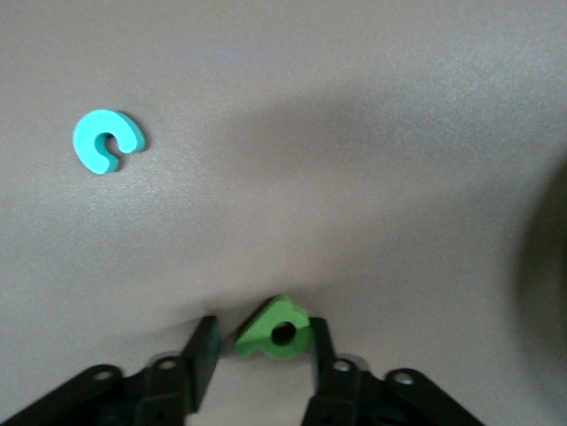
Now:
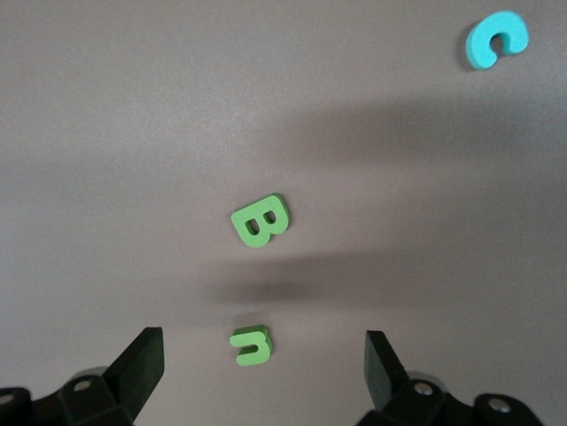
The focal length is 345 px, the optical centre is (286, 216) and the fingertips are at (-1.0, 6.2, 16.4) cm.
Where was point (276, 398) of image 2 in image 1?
out of view
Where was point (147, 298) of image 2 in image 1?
out of view
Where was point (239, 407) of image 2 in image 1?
out of view
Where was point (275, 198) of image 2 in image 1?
out of view
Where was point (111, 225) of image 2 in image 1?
out of view
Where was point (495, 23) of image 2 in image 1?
[95, 123]
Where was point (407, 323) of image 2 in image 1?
out of view
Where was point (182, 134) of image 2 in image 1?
out of view
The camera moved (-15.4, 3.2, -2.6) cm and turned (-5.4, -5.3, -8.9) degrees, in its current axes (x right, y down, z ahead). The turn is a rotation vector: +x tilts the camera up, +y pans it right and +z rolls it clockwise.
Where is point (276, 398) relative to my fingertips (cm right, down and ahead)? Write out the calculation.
Match in image 1: out of view, so can't triangulate
Estimated depth ≈ 23.7 cm
Right of the camera = (x - centre x) * depth / focal length = (276 - 286) * 23.7 / 345 = -0.7 cm
Down from the camera = (y - centre y) * depth / focal length = (398 - 216) * 23.7 / 345 = 12.5 cm
Offset = (right, down, depth) - fingertips = (-0.7, 12.5, 23.7) - (-1.0, 6.2, 16.4) = (0.3, 6.3, 7.3) cm
Would closing now pinch that exact spot? no
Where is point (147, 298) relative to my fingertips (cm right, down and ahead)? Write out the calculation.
Match in image 1: out of view, so can't triangulate
Estimated depth ≈ 22.7 cm
Right of the camera = (x - centre x) * depth / focal length = (147 - 286) * 22.7 / 345 = -9.1 cm
Down from the camera = (y - centre y) * depth / focal length = (298 - 216) * 22.7 / 345 = 5.4 cm
Offset = (right, down, depth) - fingertips = (-9.1, 5.4, 22.7) - (-1.0, 6.2, 16.4) = (-8.1, -0.8, 6.3) cm
Would closing now pinch that exact spot? no
